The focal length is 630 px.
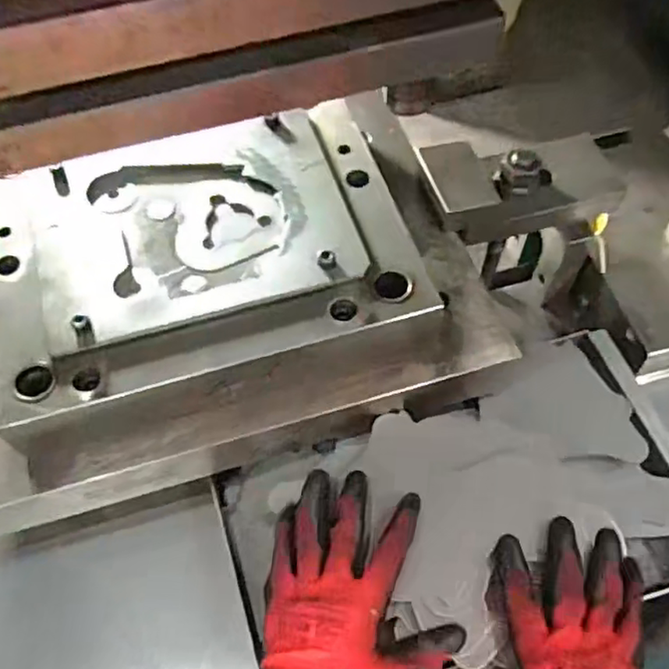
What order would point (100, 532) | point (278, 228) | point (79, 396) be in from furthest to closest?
point (100, 532), point (278, 228), point (79, 396)

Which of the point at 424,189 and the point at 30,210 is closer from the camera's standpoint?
the point at 30,210

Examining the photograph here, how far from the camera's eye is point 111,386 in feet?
1.413

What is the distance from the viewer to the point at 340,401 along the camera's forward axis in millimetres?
479

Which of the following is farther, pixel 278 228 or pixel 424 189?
pixel 424 189

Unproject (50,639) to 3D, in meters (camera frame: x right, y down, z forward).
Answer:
(-0.256, 0.276, 0.529)

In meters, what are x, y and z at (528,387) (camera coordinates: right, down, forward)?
(0.169, 0.050, 0.547)

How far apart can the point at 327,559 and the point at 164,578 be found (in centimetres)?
20.9

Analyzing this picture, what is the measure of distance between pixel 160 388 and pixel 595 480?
1.167 ft

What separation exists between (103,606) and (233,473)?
0.544 ft

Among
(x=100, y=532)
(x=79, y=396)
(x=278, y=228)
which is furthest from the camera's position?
(x=100, y=532)

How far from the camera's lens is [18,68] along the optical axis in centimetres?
24.7

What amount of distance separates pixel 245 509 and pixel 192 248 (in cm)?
22.5

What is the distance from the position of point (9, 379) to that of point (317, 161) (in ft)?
0.945

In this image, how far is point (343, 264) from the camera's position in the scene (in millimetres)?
474

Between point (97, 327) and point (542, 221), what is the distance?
0.413 meters

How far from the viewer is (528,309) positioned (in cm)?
69.8

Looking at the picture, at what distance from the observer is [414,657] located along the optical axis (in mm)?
389

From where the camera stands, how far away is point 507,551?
0.430m

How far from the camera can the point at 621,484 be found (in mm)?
505

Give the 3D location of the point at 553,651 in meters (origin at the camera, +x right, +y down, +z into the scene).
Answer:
(0.146, 0.213, 0.392)

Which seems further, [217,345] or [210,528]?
[210,528]

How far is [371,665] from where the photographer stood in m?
0.374
